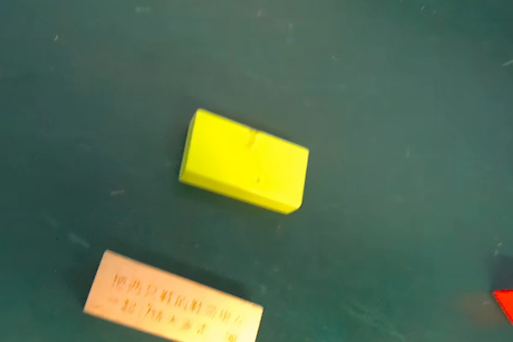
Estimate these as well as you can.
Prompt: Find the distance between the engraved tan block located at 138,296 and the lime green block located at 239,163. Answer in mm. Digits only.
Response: 70

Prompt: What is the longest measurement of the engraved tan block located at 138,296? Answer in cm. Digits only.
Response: 7.3

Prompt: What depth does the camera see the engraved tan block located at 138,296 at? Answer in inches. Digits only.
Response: 6.7

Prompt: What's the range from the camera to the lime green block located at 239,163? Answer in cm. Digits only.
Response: 18.7

